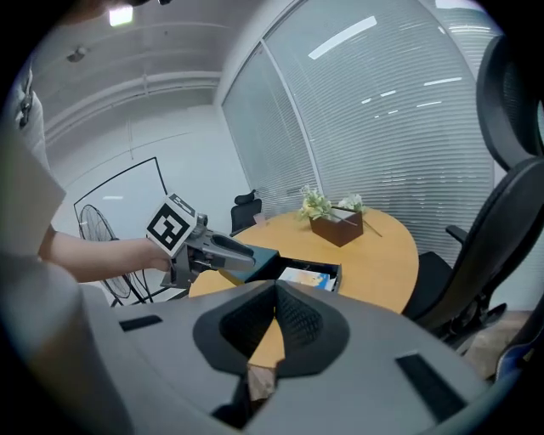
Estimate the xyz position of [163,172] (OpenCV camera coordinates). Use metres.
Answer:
(-1.404, -0.578, 1.278)

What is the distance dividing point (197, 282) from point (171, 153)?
1730 millimetres

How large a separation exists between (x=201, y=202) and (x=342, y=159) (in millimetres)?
1613

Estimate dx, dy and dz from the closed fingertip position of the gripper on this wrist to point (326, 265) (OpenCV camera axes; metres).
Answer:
(0.142, 0.072, 0.203)

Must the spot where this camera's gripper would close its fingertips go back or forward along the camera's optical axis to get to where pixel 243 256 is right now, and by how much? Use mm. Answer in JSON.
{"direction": "forward", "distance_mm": 122}

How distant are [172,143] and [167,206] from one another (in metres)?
1.933

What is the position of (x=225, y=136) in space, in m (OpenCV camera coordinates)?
(-0.698, -1.159, 1.588)

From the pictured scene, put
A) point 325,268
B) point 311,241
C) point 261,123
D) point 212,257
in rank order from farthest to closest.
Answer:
point 261,123, point 311,241, point 325,268, point 212,257

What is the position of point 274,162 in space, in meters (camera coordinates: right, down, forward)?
(-0.006, -0.542, 1.208)

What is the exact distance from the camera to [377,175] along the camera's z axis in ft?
1.961

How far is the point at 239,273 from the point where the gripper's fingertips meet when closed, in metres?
0.284

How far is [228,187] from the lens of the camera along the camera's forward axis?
5.530ft

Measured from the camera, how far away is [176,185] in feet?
4.492

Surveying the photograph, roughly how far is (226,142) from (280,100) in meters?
1.087

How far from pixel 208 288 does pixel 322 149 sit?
3.291 feet

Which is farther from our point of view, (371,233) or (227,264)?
(371,233)

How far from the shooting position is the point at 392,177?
53.9 cm

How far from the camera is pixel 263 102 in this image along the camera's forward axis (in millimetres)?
946

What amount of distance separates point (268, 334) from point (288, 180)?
3.699ft

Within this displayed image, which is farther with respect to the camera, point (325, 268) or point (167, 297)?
point (167, 297)

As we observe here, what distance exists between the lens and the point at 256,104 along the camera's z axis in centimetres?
101.4

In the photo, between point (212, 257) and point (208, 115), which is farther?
point (208, 115)

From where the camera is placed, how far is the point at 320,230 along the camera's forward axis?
1.726 feet

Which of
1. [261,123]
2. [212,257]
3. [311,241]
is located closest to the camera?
[212,257]

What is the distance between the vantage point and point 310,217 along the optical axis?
1.701 ft

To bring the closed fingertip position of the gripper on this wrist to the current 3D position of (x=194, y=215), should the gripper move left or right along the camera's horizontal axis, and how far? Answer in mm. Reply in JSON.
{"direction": "left", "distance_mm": 115}

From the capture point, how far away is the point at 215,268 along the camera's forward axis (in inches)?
8.47
